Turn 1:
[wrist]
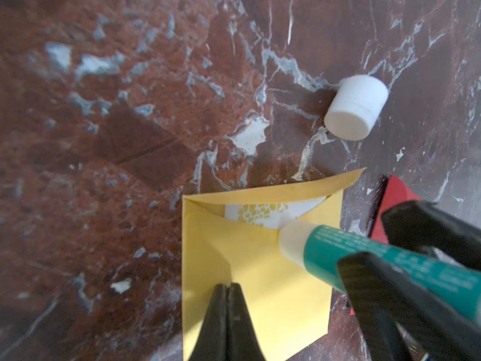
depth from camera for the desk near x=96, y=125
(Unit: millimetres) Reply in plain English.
It's 62mm away.
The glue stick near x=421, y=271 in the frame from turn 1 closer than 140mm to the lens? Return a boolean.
True
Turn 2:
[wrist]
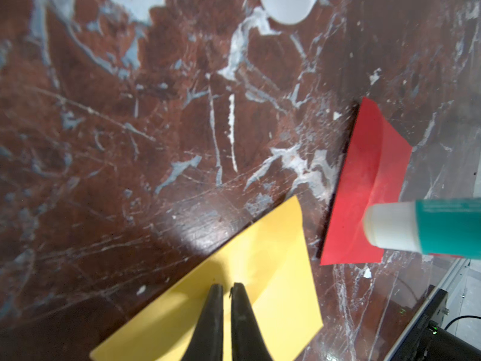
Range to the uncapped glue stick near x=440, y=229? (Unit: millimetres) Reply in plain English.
Approximately 88mm.
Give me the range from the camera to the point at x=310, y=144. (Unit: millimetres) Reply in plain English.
Roughly 123mm.
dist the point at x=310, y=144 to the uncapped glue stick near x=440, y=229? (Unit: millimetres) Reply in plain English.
It comes to 66mm.
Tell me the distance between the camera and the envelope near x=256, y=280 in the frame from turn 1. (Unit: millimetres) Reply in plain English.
Looks like 108mm.
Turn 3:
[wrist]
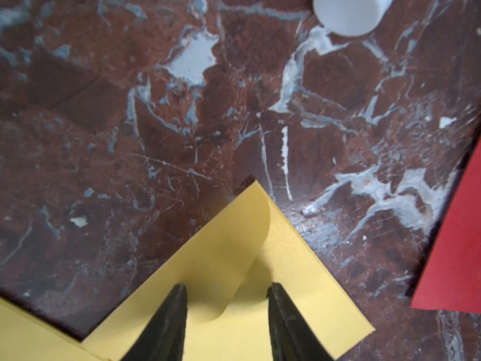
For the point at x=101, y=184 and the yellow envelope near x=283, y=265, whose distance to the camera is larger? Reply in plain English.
The yellow envelope near x=283, y=265 lies farther out.
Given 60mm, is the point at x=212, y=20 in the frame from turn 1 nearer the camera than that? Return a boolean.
False
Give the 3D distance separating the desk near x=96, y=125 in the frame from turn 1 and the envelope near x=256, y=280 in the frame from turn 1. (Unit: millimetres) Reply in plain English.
Looks like 97mm.
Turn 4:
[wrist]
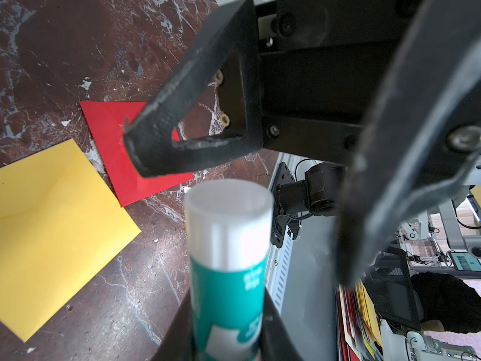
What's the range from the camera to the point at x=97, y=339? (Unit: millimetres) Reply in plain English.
Its depth is about 169mm.
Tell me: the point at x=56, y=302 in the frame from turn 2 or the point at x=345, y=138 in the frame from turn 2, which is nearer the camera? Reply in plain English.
That's the point at x=56, y=302 in the frame from turn 2.
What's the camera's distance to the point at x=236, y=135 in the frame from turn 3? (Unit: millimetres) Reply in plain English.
The camera is 86mm from the point at x=236, y=135 in the frame from turn 3.
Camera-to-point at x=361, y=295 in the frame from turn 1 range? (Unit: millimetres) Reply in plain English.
Close to 66mm.
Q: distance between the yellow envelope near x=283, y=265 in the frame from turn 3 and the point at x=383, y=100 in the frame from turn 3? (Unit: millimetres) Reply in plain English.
Looks like 84mm.
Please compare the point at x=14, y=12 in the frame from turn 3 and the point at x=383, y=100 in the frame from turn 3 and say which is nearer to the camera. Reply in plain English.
The point at x=14, y=12 in the frame from turn 3 is the nearer one.
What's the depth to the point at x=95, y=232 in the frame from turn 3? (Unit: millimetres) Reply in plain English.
84mm from the camera.
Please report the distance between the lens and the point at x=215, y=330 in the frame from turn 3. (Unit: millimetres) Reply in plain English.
That's 103mm.
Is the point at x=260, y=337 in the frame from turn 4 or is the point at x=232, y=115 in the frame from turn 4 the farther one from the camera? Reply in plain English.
The point at x=232, y=115 in the frame from turn 4 is more distant.
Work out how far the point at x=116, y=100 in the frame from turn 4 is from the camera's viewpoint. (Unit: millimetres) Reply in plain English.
Depth: 229mm.
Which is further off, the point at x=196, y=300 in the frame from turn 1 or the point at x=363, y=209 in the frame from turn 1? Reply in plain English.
The farther one is the point at x=363, y=209 in the frame from turn 1.
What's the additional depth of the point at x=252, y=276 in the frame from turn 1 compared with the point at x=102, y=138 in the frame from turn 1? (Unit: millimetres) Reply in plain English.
The point at x=252, y=276 in the frame from turn 1 is 43mm farther back.
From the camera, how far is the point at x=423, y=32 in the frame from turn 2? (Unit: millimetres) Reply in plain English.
Looks like 187mm.
